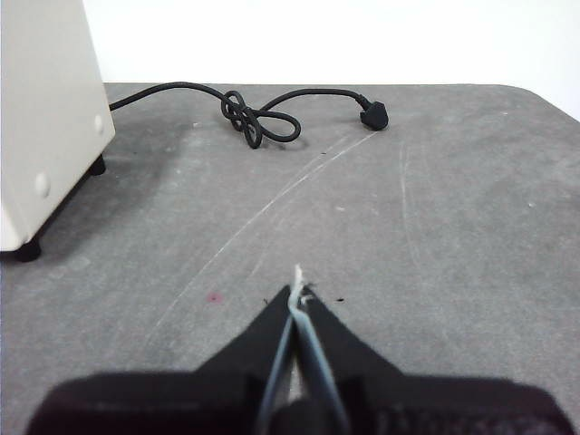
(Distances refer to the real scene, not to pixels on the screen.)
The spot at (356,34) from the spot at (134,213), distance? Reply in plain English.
Around 19 inches.
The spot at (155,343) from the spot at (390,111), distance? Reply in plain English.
Around 19 inches.
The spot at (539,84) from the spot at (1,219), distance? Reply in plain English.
Around 31 inches.
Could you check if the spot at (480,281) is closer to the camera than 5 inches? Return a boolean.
False
